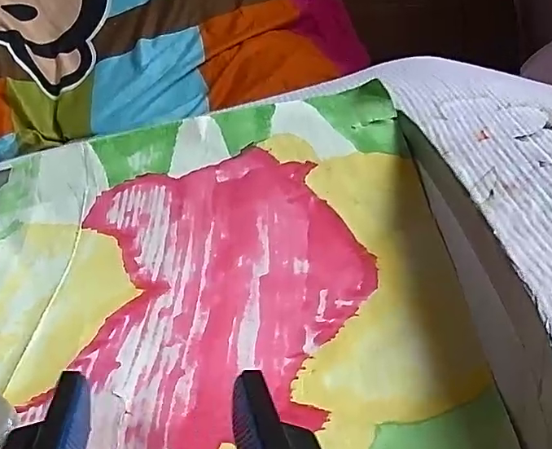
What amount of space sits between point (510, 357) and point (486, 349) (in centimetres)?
1.6

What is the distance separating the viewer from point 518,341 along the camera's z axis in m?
0.14

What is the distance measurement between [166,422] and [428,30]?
1488 millimetres

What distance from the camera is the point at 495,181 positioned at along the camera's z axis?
0.24 meters

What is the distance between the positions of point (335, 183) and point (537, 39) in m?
1.46

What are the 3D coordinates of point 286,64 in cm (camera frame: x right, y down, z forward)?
(3.5, -35.2, 107.7)

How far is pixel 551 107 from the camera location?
0.29 meters

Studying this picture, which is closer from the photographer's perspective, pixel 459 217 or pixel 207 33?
pixel 459 217

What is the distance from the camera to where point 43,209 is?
0.926 feet

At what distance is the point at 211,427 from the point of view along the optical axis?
5.84 inches

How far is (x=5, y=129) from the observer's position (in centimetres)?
104.9

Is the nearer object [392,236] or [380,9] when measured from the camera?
[392,236]

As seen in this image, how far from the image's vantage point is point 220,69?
1.10m

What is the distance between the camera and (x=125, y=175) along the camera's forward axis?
0.924 feet

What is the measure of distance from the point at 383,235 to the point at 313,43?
3.402ft

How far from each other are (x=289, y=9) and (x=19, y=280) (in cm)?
113.9

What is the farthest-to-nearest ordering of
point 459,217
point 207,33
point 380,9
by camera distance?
point 380,9, point 207,33, point 459,217

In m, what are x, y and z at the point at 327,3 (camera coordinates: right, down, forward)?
(0.166, -0.595, 1.271)

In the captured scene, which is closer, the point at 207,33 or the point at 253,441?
the point at 253,441

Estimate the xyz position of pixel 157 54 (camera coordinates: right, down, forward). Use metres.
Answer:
(-0.267, -0.410, 1.125)

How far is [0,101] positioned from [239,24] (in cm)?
61.4

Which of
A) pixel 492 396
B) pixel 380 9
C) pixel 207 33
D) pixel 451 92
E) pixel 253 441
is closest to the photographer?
pixel 253 441

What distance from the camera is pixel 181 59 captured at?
111.7 centimetres
